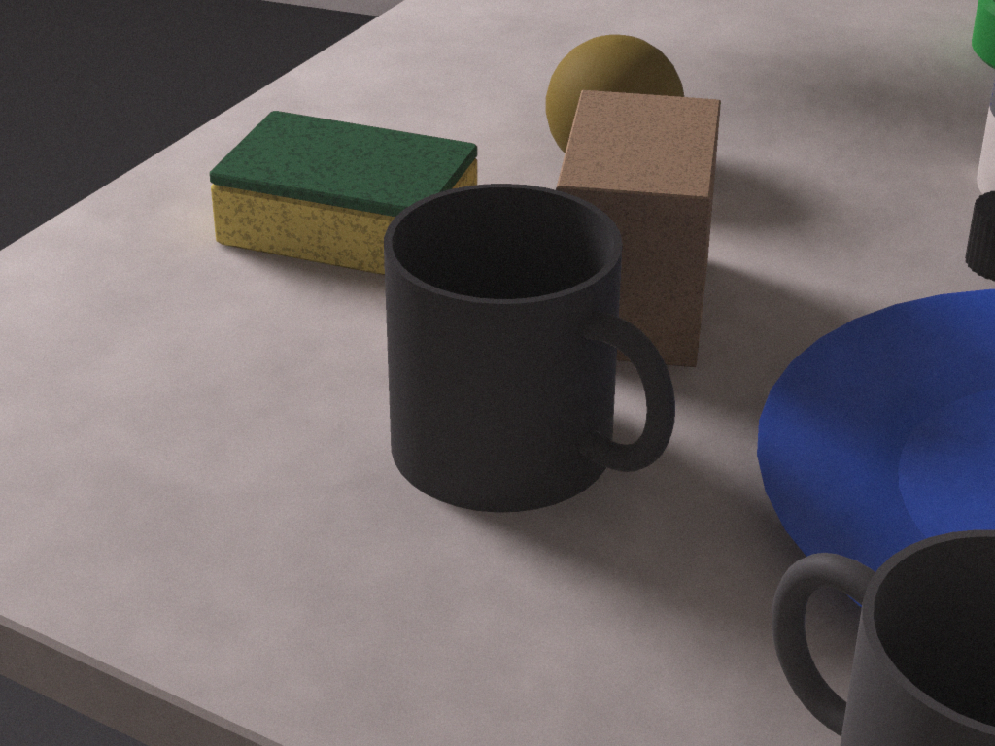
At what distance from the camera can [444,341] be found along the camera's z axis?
24.63 inches

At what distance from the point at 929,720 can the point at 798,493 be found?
0.648 feet

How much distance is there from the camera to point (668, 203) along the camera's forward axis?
27.53 inches

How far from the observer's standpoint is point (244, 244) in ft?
2.671

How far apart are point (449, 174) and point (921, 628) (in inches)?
13.75

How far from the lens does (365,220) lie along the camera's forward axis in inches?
30.88

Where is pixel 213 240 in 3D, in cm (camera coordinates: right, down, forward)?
(-13.0, -6.1, 82.4)

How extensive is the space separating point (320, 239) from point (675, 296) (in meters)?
0.170

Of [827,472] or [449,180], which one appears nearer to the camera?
[827,472]

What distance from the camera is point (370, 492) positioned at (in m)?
0.671

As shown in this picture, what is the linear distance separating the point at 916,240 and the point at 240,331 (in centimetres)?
31.1

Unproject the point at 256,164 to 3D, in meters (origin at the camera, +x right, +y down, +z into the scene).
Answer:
(-0.108, -0.093, 0.806)

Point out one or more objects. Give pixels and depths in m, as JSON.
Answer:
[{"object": "box", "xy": [651, 204], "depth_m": 0.700}]

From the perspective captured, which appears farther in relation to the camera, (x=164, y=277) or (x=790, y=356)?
(x=164, y=277)

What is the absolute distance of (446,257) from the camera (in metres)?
0.689

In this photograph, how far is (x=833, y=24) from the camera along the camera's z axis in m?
1.029

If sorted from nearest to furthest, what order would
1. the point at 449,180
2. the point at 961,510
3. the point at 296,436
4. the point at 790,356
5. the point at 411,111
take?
the point at 961,510 < the point at 296,436 < the point at 790,356 < the point at 449,180 < the point at 411,111

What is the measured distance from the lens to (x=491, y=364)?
625 millimetres
